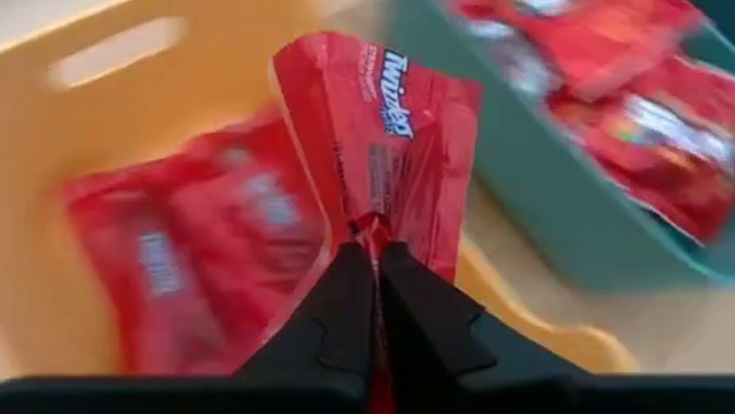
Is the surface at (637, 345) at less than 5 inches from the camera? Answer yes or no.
no
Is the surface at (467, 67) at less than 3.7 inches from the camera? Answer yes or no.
no
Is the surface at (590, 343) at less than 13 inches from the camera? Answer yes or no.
yes
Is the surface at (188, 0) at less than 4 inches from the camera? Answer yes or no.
no
